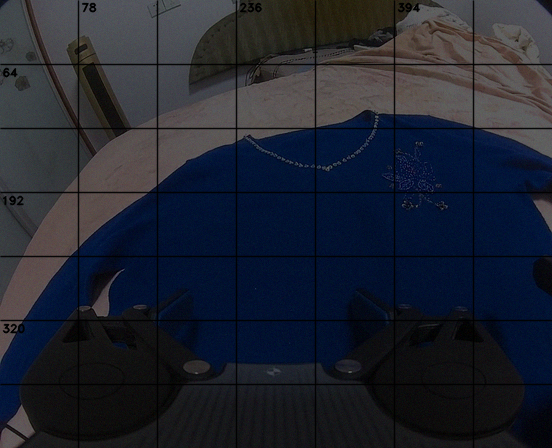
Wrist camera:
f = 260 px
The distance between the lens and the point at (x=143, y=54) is 106.0 cm.
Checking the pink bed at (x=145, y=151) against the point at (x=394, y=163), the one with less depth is the point at (x=394, y=163).
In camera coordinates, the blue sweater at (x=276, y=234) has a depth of 18.7 cm.
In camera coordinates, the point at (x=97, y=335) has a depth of 6.5 cm.
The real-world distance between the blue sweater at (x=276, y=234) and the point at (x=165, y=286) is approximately 9.0 cm.
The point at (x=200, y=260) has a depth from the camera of 18.8 cm.
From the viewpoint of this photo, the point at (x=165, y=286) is 17.4 cm away.
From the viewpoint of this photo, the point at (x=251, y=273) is 17.0 cm away.
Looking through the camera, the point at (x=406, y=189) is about 18.4 cm away.
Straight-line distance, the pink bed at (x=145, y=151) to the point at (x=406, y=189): 45.8 cm.
